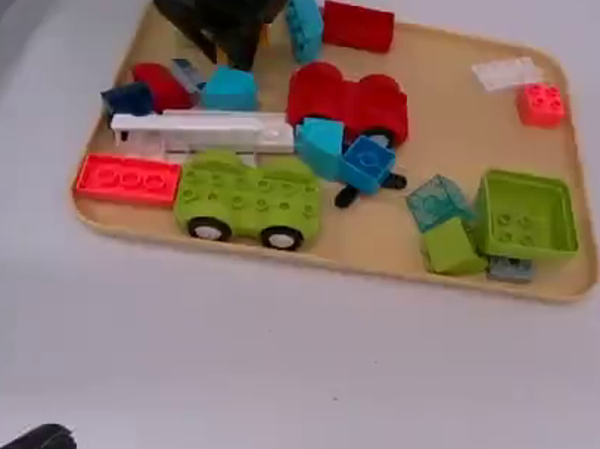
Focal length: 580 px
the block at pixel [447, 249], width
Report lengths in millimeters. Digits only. 35
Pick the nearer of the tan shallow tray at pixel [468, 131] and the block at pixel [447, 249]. block
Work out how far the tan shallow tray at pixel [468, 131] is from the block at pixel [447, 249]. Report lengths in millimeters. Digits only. 139
